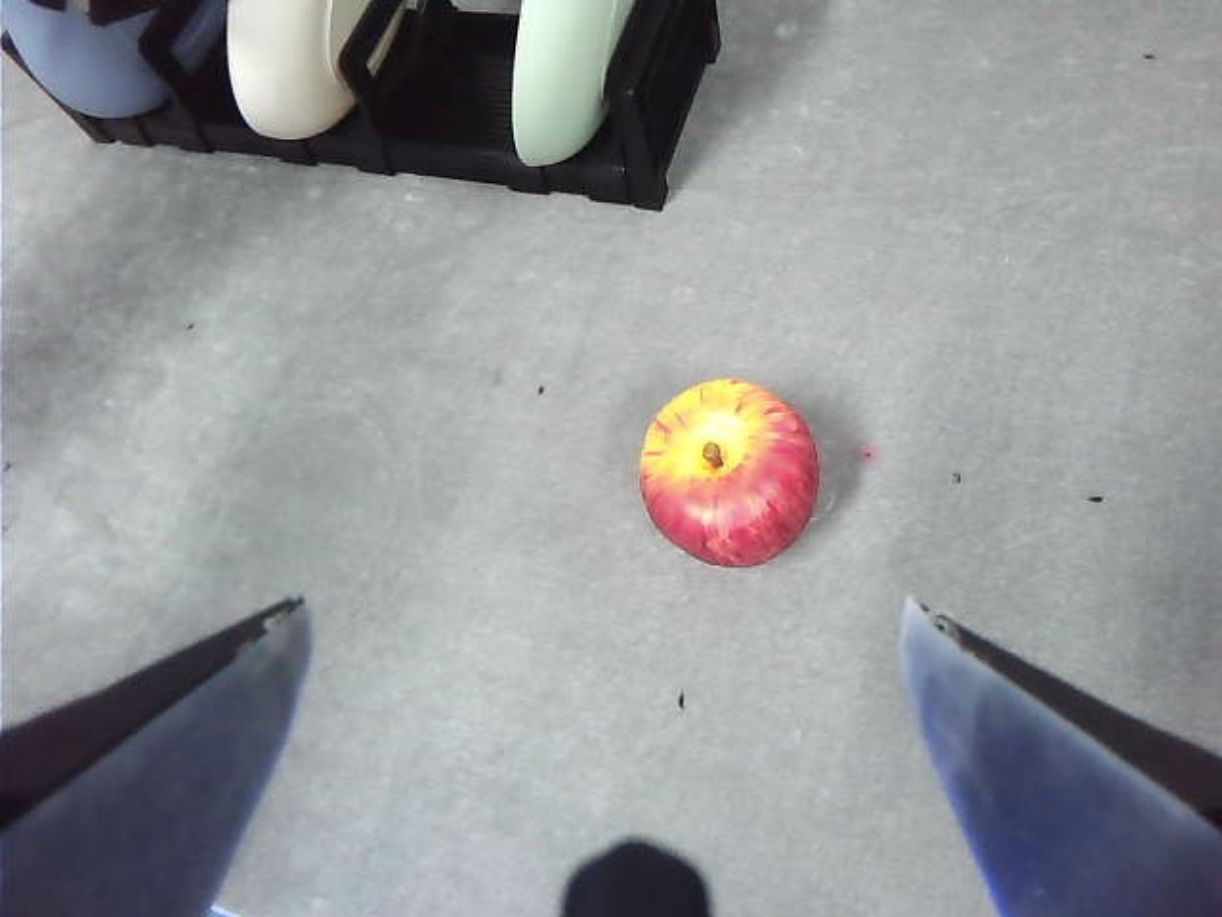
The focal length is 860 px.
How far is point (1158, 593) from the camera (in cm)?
33.1
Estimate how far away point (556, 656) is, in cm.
36.8
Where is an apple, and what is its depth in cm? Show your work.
Location: (728, 453)
Endpoints: (651, 423), (807, 520)
Size in the image = √((807 − 651)² + (520 − 423)²) = 184 px
Actual size ≈ 7.0 cm
Distance = focal length × actual size / size in the image = 860 × 7.0 / 184 = 32.7 cm
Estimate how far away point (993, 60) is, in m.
0.452
